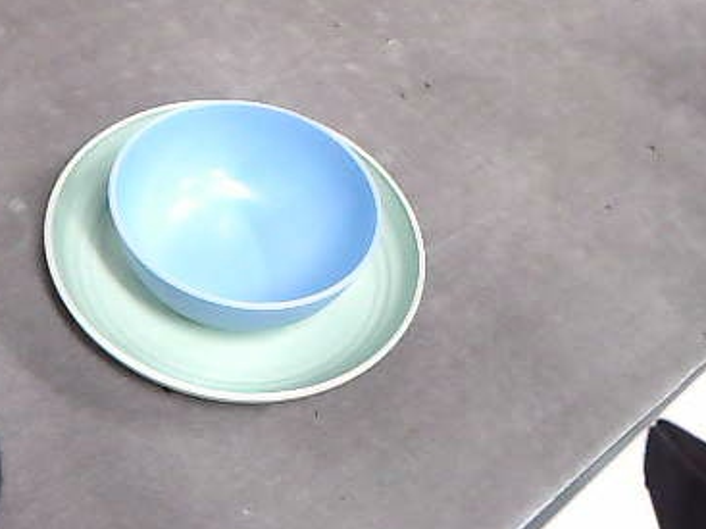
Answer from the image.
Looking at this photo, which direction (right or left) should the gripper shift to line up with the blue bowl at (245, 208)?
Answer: left
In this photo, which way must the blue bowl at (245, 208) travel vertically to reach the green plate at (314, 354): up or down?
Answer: down
